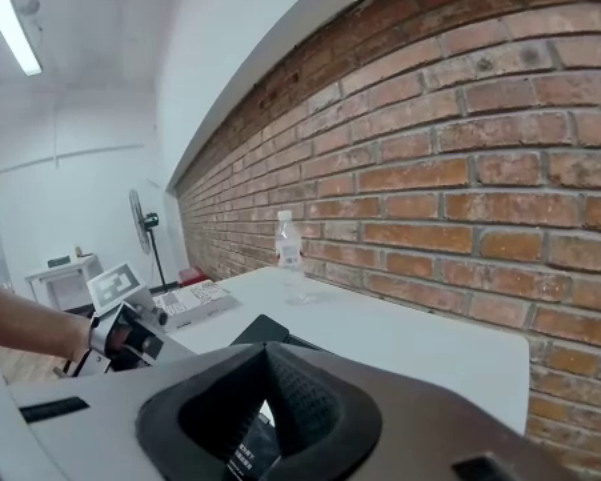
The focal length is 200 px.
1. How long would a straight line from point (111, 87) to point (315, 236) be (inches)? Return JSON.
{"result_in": 143.9}
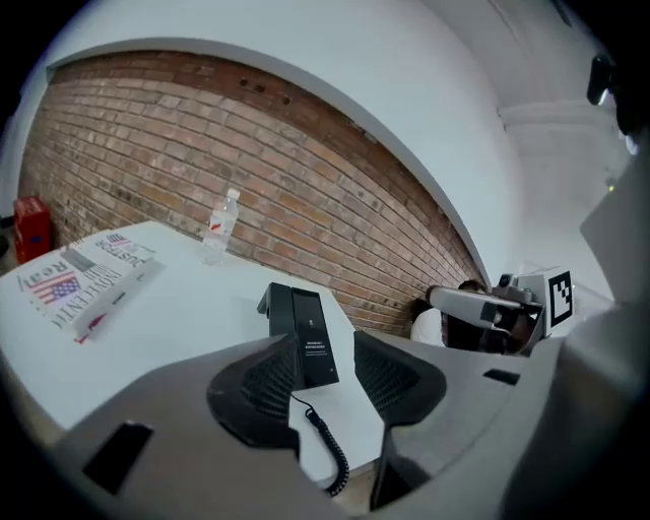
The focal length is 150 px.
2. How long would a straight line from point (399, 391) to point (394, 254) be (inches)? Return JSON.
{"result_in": 32.1}
